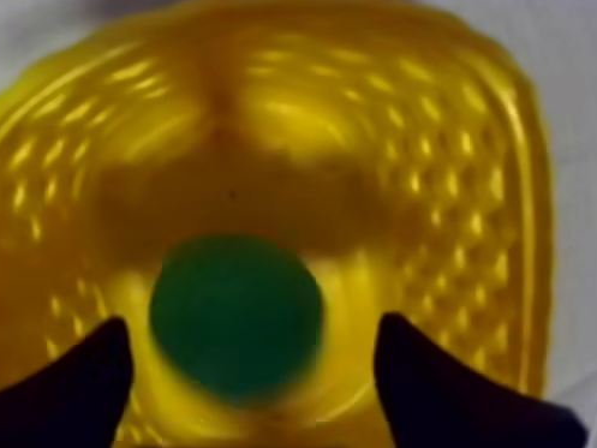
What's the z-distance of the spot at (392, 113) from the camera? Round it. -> Approx. 7 inches
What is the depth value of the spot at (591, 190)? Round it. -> Approx. 10 inches
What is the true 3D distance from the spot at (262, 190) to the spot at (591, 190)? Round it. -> Approx. 8 inches
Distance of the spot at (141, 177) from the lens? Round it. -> Approx. 8 inches
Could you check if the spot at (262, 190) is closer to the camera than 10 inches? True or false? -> True
